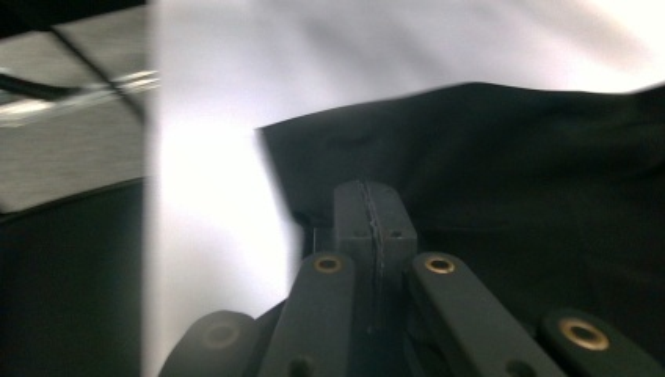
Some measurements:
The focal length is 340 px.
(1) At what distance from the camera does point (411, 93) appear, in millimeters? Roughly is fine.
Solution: Around 147mm.
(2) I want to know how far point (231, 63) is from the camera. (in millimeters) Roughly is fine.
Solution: Point (231, 63) sits about 165mm away.
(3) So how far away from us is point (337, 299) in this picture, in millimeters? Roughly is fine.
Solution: It's roughly 62mm from the lens.
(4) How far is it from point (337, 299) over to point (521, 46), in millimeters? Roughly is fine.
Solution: That's roughly 158mm.
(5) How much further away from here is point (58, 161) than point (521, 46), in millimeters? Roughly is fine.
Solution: I'd say 844mm.
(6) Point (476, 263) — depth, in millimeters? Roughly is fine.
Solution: It's roughly 101mm from the lens.
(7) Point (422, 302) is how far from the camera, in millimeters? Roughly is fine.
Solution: The depth is 65mm.
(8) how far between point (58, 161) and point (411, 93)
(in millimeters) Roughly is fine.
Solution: I'd say 1204mm.
